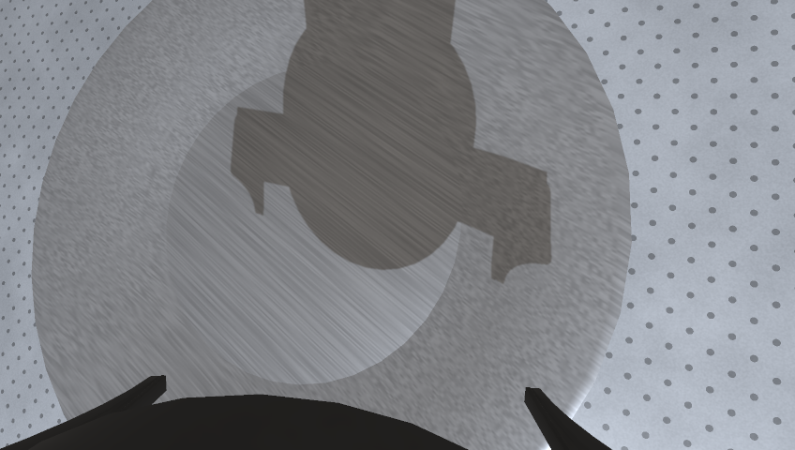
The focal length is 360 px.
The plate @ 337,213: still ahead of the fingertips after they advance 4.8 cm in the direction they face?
Yes.

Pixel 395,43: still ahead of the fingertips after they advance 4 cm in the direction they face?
Yes.

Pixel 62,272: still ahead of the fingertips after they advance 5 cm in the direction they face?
Yes.

